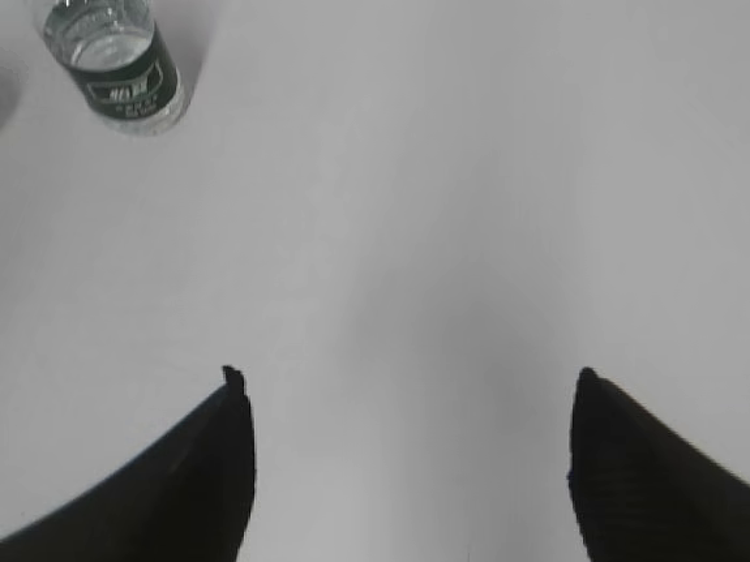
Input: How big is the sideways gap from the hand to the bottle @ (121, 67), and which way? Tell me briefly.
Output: Laterally, the bottle @ (121, 67) lies away from the gripper tips by 6.5 in left.
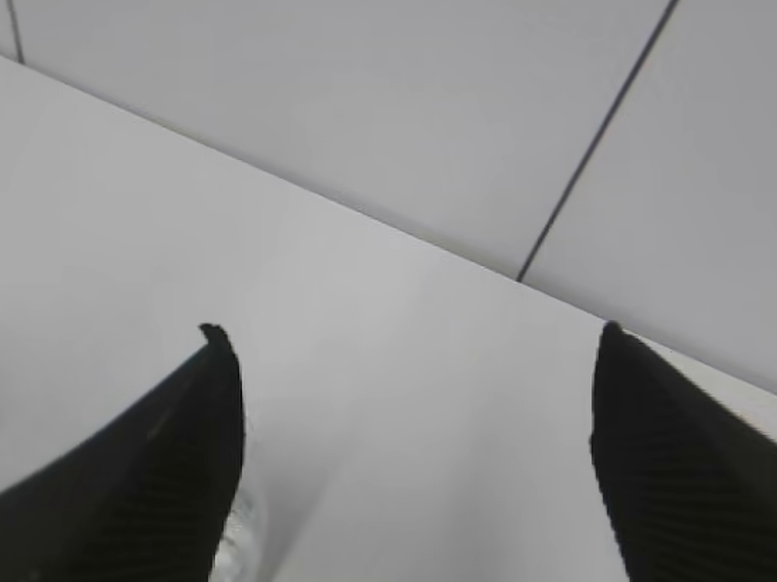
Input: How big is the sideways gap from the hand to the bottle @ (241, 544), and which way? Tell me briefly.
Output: Laterally, the bottle @ (241, 544) lies away from the gripper tips by 3.2 in left.
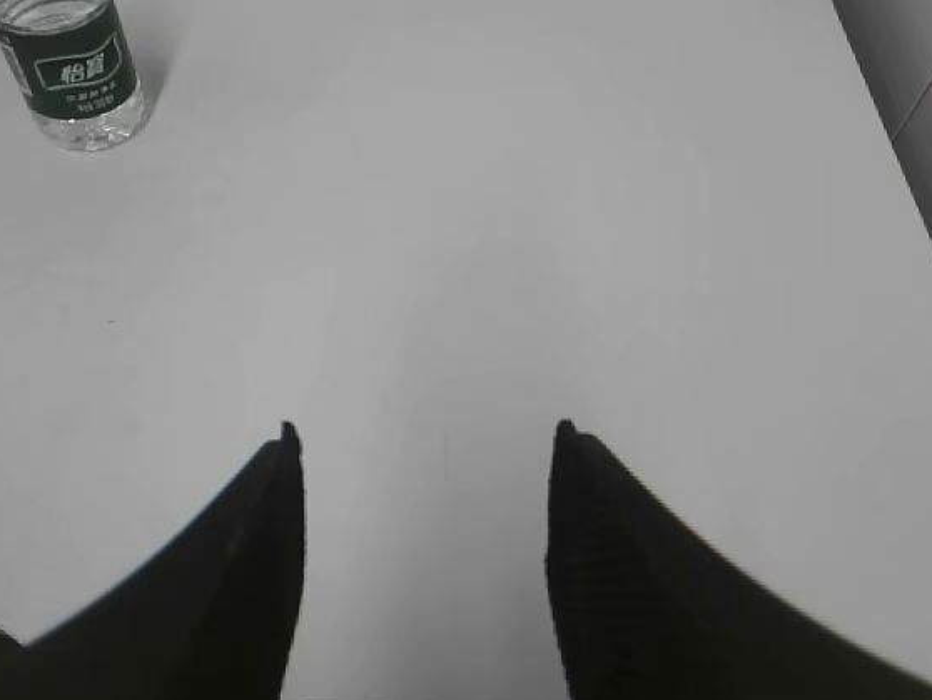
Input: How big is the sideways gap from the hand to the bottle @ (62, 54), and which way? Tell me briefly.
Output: Laterally, the bottle @ (62, 54) lies away from the gripper tips by 6.6 in left.
